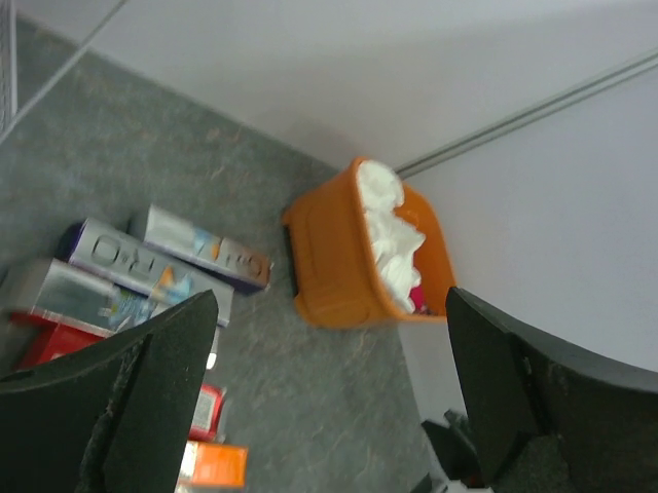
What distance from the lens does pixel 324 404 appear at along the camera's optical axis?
0.646 metres

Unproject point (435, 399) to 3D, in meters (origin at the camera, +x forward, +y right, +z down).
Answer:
(0.917, 0.230, 0.346)

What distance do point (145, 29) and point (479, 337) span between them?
54.8 centimetres

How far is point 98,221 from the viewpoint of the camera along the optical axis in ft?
1.413

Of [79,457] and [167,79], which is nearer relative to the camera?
[79,457]

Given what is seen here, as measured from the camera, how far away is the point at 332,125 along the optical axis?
0.785 meters

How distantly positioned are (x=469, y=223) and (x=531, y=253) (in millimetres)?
149

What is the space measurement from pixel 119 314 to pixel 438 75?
2.051ft

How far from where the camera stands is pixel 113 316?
0.371 m

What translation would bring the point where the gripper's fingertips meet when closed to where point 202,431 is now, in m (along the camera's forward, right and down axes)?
(0.261, -0.135, 0.170)

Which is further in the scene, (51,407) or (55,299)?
(55,299)

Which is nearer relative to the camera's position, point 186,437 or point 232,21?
point 186,437

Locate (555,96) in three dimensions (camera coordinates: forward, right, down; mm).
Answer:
(849, 470, -324)

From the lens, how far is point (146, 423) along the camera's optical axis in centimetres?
9.4

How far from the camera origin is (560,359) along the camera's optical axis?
0.267 ft

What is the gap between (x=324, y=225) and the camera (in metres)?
0.640

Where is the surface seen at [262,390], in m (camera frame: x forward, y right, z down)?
(0.548, -0.098, 0.195)

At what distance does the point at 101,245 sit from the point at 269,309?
0.277 meters

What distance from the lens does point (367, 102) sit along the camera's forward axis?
0.734 meters

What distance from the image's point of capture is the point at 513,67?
0.727 m

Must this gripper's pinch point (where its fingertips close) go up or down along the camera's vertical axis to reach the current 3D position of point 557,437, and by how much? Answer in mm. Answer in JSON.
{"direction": "down", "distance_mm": 17}

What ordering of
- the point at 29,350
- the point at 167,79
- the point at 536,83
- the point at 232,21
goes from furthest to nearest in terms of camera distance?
the point at 536,83 > the point at 167,79 > the point at 232,21 > the point at 29,350

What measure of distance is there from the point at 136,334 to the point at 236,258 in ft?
1.433

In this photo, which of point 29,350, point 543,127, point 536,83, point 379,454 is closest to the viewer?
point 29,350

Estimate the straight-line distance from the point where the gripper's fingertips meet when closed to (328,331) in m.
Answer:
0.585

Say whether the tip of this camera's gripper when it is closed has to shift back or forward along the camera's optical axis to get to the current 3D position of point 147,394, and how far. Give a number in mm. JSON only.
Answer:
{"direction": "back", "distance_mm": 55}

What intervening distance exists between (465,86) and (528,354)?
770mm
